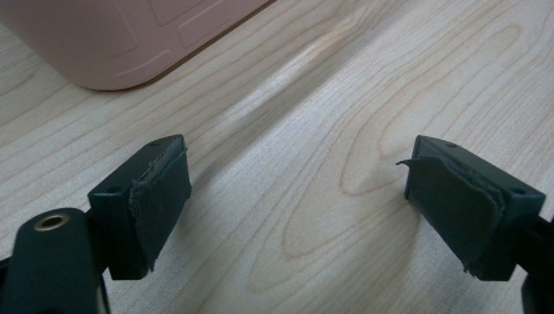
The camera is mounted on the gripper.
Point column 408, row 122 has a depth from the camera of 115 mm.
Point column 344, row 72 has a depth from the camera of 125 mm.
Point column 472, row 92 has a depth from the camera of 121 mm.
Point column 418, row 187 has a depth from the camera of 87 mm.
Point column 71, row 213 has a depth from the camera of 62 mm.
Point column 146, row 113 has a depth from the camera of 116 mm.
